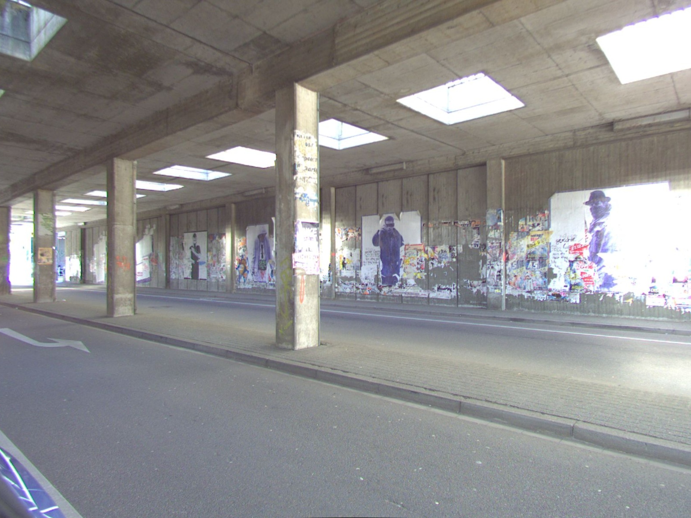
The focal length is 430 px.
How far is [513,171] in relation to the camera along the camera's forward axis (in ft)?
41.8

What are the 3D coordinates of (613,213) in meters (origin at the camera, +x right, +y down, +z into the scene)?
(6.96, -1.16, 10.99)

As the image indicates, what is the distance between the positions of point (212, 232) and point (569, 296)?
719 inches

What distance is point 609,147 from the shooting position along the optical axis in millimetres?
11033

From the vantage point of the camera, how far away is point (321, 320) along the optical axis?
7119mm

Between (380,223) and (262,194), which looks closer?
(380,223)

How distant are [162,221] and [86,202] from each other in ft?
13.5

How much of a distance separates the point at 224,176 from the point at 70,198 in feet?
32.9

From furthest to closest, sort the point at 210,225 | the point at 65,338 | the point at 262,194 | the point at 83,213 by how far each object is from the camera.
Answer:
the point at 83,213
the point at 210,225
the point at 262,194
the point at 65,338

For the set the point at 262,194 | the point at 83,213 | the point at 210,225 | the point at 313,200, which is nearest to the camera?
the point at 313,200

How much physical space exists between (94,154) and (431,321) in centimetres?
1038

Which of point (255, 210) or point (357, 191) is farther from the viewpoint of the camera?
point (255, 210)

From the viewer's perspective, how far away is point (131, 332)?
9124mm

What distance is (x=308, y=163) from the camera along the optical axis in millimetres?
6844

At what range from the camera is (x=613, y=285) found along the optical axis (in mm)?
10980

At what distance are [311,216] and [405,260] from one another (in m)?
8.91

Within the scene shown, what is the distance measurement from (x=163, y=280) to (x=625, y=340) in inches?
990

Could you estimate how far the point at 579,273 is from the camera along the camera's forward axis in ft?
37.8

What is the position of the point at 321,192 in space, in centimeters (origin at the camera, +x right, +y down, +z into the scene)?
(-41, -108, 722)

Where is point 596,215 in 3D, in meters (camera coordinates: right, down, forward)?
(6.65, -1.11, 11.24)

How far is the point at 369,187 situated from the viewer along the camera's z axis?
16.4 meters

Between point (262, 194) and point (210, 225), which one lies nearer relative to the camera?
point (262, 194)

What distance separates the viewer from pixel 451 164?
13841 millimetres
